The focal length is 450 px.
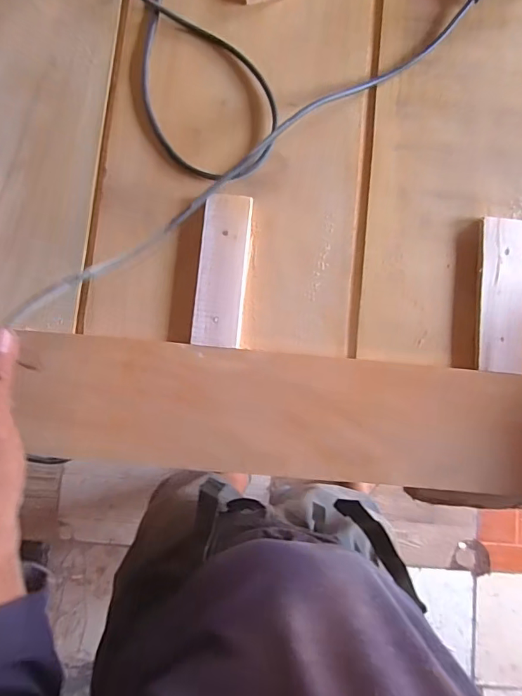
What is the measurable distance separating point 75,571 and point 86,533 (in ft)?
0.330

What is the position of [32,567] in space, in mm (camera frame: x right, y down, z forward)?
(-179, 171, 378)

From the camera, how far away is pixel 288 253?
1.474 feet

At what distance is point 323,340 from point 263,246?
111 millimetres

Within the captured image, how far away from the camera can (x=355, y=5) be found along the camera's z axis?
451 mm

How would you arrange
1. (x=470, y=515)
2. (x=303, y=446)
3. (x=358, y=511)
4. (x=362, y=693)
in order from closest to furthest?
1. (x=362, y=693)
2. (x=303, y=446)
3. (x=358, y=511)
4. (x=470, y=515)

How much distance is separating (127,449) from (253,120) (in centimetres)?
34.6

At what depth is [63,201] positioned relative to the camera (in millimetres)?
459

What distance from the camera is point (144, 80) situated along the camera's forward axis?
454 mm

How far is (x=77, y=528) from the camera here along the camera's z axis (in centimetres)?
134.1

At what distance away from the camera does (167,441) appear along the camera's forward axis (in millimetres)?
435

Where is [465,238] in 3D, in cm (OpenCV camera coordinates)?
(20.5, -11.0, 44.1)

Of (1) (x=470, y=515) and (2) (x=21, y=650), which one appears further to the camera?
(1) (x=470, y=515)

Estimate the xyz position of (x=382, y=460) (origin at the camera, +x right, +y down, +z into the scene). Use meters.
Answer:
(0.112, 0.102, 0.425)

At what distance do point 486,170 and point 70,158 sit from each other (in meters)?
0.427

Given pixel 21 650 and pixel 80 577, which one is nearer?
pixel 21 650

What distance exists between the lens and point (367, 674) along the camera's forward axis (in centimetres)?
27.9

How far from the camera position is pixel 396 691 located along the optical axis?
0.271 meters

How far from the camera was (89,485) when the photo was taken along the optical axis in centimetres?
134.1

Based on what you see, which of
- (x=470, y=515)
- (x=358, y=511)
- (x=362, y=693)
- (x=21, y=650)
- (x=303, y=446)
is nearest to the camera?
(x=362, y=693)

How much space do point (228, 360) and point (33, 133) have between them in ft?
1.010

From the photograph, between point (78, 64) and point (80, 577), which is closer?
point (78, 64)

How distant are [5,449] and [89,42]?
0.417 meters
